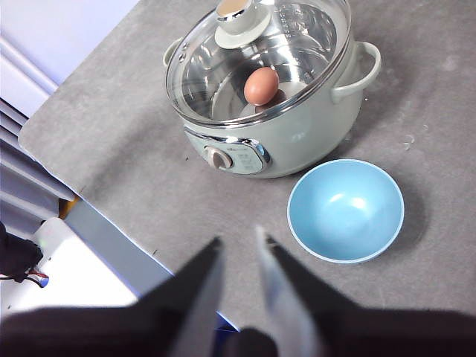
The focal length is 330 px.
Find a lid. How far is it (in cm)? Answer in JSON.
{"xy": [296, 37], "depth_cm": 46.9}
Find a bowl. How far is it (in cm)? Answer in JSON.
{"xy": [346, 207], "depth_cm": 40.4}
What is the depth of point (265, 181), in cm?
47.5
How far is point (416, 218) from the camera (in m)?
0.379
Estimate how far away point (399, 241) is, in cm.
37.4
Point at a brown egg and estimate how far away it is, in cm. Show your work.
Pixel: (262, 83)
Edge pixels: (247, 100), (275, 72)
Apparent size = sqrt((275 - 247)^2 + (100 - 72)^2) = 40 px
Physical size ≈ 5.5 cm
Depth = focal length * physical size / apparent size = 330 * 5.5 / 40 = 45.4 cm
